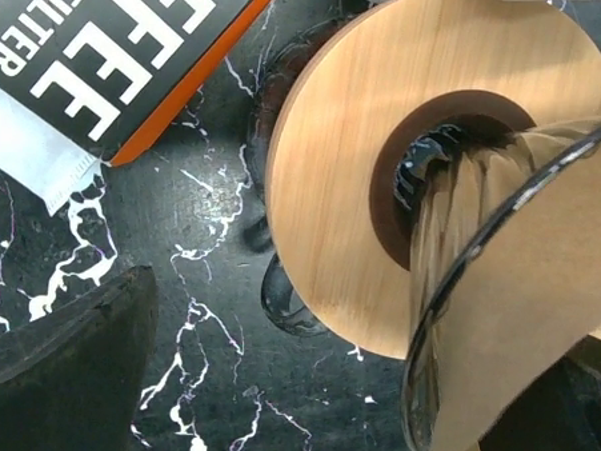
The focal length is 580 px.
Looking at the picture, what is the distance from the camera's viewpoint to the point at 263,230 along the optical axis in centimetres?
28.2

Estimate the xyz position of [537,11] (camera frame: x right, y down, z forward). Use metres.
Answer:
(0.069, -0.063, 0.165)

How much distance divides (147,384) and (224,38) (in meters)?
0.181

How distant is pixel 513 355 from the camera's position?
9.2cm

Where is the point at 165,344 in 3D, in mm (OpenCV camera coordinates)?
(-67, 59, 291)

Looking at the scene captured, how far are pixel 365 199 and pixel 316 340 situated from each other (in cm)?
15.3

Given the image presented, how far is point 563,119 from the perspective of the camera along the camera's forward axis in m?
0.177

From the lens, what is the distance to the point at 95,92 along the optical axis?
19.8cm

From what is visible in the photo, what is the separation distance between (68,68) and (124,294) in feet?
0.335

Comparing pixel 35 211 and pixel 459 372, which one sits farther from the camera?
pixel 35 211

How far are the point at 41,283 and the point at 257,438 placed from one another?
5.59 inches

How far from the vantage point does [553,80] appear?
0.173 m

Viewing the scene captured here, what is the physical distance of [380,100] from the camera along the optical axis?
0.163 meters

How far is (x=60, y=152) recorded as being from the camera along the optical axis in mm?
209

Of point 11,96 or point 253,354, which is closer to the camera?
point 11,96

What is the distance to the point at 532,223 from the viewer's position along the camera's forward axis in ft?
0.354

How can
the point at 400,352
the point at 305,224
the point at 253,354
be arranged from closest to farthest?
the point at 305,224, the point at 400,352, the point at 253,354

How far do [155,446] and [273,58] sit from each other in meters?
0.209

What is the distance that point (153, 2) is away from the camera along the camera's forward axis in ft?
0.633

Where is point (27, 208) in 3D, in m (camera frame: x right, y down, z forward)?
(-0.120, -0.007, 0.255)

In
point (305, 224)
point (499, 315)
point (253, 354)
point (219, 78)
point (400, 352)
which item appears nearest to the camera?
point (499, 315)

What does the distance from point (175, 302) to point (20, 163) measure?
0.334 feet

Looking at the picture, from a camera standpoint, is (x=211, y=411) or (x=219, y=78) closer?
(x=219, y=78)
